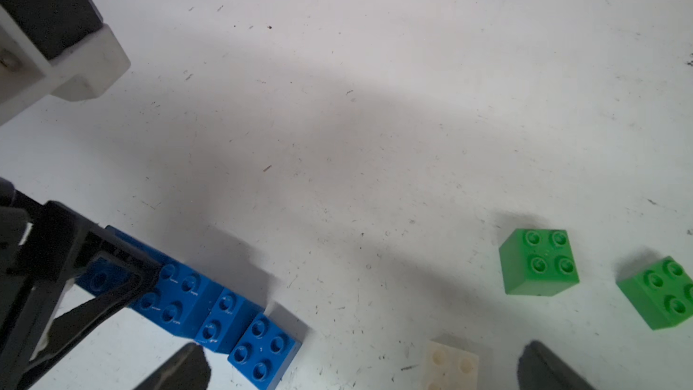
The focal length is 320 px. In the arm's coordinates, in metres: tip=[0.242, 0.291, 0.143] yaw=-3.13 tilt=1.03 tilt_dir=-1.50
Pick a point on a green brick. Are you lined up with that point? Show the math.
Green brick: at (536, 254)
Where the gripper would land, going straight down: (383, 377)
Offset right in the picture ≈ 0.099 m
Offset up in the picture ≈ 0.062 m
Picture right, in the arm's axes = (cos(yaw), sin(yaw)) = (cos(-3.13), sin(-3.13)) = (-1.000, -0.012)
Picture up, in the arm's axes = (-sin(yaw), cos(yaw)) = (0.012, -1.000)
Move = offset right × picture right + offset up × picture up = 0.099 × (-1.000, -0.012) + 0.062 × (0.012, -1.000) = (-0.098, -0.063) m
Target = tip + move = (0.242, 0.291) + (-0.098, -0.063) = (0.144, 0.228) m
Length of the move = √((-0.098)² + (-0.063)²) = 0.117 m
Lined up (within 0.02 m)? 0.117 ≥ 0.02, so no
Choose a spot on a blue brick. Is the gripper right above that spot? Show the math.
Blue brick: at (263, 354)
Where the gripper would land, going straight down: (383, 377)
Offset right in the picture ≈ -0.074 m
Offset up in the picture ≈ 0.011 m
Picture right, in the arm's axes = (cos(yaw), sin(yaw)) = (cos(-3.13), sin(-3.13)) = (-1.000, -0.012)
Picture up, in the arm's axes = (-sin(yaw), cos(yaw)) = (0.012, -1.000)
Move = offset right × picture right + offset up × picture up = -0.074 × (-1.000, -0.012) + 0.011 × (0.012, -1.000) = (0.074, -0.010) m
Target = tip + move = (0.242, 0.291) + (0.074, -0.010) = (0.316, 0.281) m
Length of the move = √(0.074² + (-0.010)²) = 0.075 m
Lined up (within 0.02 m)? 0.075 ≥ 0.02, so no
